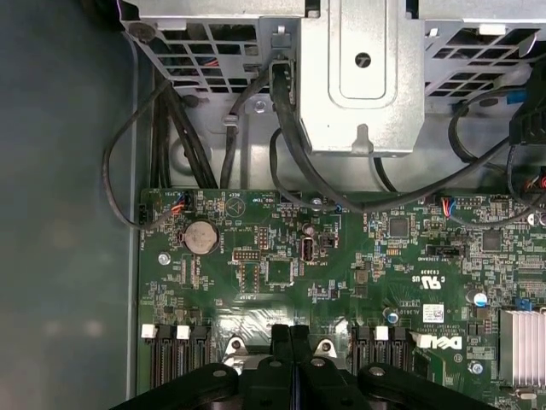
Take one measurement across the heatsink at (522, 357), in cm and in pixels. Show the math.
Physical size ≈ 4.5 cm
Edge pixels: (522, 311), (522, 386)
Size in the image = 386 - 311 = 75 px
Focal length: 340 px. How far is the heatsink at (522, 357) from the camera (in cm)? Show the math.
Depth = focal length · physical size / size in the image = 340 · 4.5 / 75 = 20.4 cm
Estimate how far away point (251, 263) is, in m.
0.211
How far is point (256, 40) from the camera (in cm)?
15.2
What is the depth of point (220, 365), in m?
0.114
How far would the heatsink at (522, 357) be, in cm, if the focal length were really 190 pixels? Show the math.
Depth = focal length · physical size / size in the image = 190 · 4.5 / 75 = 11.4 cm
